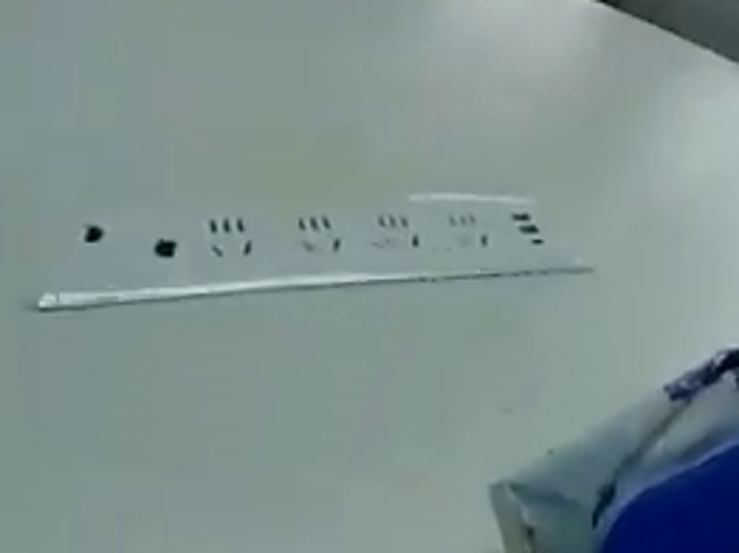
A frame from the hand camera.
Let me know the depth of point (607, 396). roughly 255 mm
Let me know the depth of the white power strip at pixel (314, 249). roughly 268 mm
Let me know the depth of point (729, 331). roughly 325 mm
